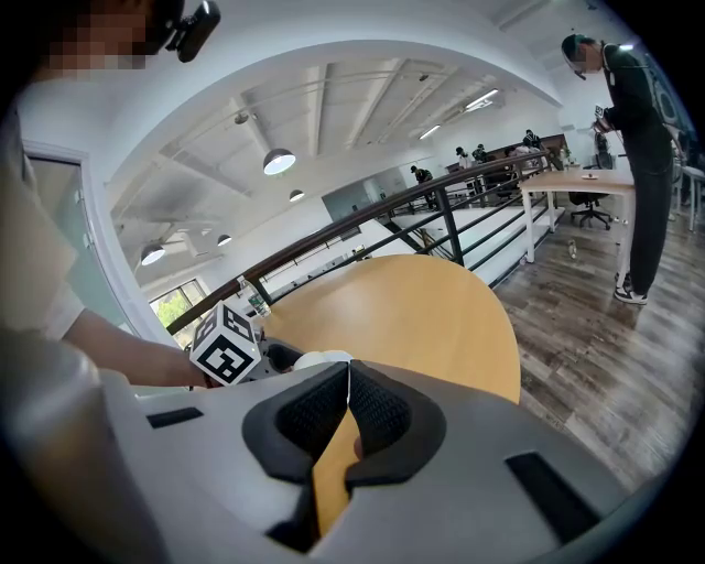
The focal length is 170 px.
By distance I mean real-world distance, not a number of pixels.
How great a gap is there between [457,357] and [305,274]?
6101 millimetres

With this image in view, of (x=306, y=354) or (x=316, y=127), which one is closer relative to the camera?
(x=306, y=354)

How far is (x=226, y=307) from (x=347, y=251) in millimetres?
6132

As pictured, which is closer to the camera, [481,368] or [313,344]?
[481,368]

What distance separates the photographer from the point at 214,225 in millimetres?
4839

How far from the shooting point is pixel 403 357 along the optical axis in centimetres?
26.8

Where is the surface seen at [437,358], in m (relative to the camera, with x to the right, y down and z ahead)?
(0.139, 0.131, 0.235)

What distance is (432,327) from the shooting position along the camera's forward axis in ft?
0.968

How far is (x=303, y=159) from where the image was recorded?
5130mm

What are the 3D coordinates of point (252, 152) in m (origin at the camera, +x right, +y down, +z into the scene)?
(-2.482, -3.145, 3.234)

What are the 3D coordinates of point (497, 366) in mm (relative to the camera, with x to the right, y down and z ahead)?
(205, 125, 173)

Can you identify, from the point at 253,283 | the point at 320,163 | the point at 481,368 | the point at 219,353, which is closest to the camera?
the point at 219,353

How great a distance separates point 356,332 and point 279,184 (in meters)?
6.583

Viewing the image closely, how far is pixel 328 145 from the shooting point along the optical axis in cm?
501.7

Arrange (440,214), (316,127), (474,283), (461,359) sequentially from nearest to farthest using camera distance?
(461,359)
(474,283)
(440,214)
(316,127)

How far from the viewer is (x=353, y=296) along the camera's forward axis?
0.556 metres

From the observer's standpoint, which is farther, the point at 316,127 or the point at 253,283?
the point at 316,127

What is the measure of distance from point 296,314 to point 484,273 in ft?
5.236

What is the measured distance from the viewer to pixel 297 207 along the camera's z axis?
5.814 metres

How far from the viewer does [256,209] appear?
17.643ft

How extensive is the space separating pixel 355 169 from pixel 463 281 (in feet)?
22.623

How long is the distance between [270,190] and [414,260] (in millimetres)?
6463

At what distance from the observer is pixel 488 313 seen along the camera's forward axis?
0.830ft
